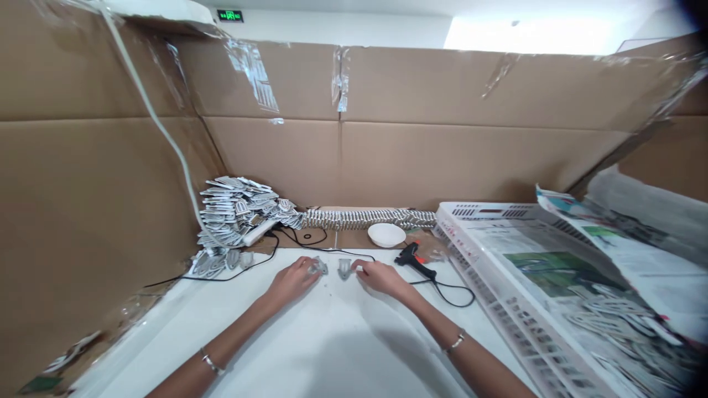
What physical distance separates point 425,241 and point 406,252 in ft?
0.315

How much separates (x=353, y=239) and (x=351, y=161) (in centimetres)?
33.8

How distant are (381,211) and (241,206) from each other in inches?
18.07

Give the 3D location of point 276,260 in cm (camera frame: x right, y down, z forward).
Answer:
(-20.0, 23.6, 49.7)

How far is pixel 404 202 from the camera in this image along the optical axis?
651mm

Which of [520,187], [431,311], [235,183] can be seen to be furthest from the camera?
[520,187]

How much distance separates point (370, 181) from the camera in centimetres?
57.9

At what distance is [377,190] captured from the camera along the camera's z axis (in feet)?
1.995

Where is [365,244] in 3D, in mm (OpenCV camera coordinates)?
(62, 201, 566)

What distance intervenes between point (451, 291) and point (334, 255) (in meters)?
0.318

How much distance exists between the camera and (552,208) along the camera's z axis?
0.452 metres

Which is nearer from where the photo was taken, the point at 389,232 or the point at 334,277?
the point at 334,277

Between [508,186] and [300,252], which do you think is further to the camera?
[508,186]

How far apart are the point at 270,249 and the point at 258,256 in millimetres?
40

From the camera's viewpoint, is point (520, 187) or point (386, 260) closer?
point (386, 260)

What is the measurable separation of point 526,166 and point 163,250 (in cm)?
107.6

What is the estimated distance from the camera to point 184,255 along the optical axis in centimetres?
44.5

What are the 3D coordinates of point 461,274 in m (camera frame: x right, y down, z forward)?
(0.306, 0.269, 0.460)

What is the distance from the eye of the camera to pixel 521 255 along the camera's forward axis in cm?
48.1

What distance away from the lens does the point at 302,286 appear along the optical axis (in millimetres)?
371

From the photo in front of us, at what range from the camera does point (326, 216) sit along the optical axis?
1.965 ft

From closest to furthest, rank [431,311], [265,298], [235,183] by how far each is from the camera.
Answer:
1. [431,311]
2. [265,298]
3. [235,183]

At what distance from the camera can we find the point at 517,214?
24.80 inches
